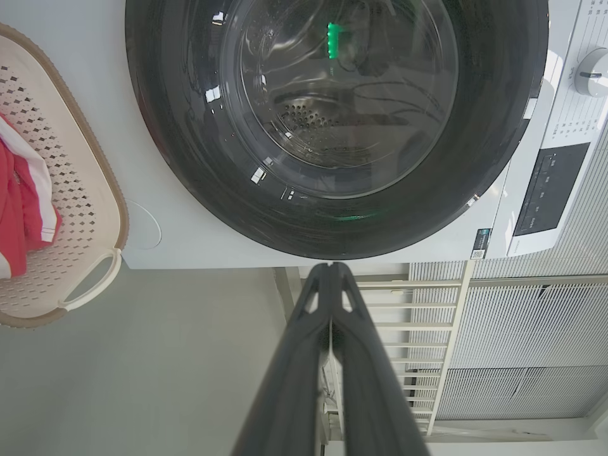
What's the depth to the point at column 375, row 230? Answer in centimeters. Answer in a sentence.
Seen from the camera, the point at column 375, row 230 lies at a depth of 52.4cm.
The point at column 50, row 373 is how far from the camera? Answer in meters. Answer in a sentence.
The distance from the camera to the point at column 50, row 373 is 0.519m.
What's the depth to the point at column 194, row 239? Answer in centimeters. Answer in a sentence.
The point at column 194, row 239 has a depth from the camera of 57.6cm.
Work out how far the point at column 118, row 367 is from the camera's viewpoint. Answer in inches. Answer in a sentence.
Along the camera's viewing axis, the point at column 118, row 367 is 26.4in out.
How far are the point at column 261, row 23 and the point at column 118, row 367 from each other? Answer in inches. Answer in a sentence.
A string stretched from the point at column 261, row 23 to the point at column 118, row 367 would measure 28.2in.
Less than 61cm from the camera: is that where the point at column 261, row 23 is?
Yes.
